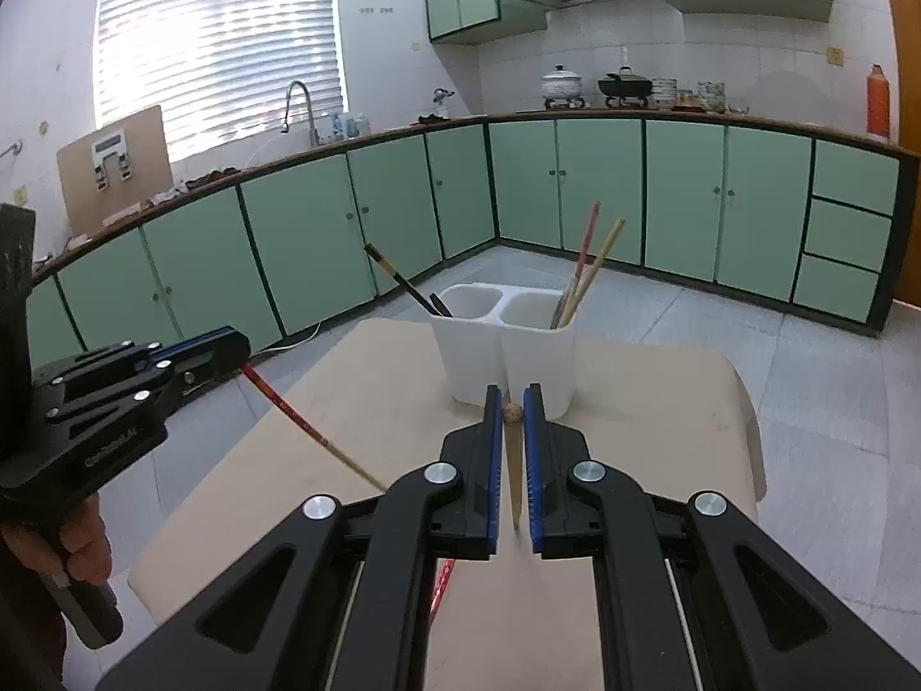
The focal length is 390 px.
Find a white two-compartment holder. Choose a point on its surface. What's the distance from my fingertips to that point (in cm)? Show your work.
Where the fingertips would meet: at (515, 403), depth: about 12.9 cm
White two-compartment holder: at (499, 340), depth: about 37.7 cm
Ahead = object depth - fingertip depth = 37.7 - 12.9 = 24.8 cm
Right of the fingertips: about -1.4 cm
Down from the fingertips: about 0.7 cm
Straight-line distance = sqrt(ahead^2 + right^2 + down^2) = sqrt(24.8^2 + (-1.4)^2 + 0.7^2) = 24.8 cm
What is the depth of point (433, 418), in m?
0.42
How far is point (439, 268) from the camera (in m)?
2.08
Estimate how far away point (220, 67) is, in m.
1.30
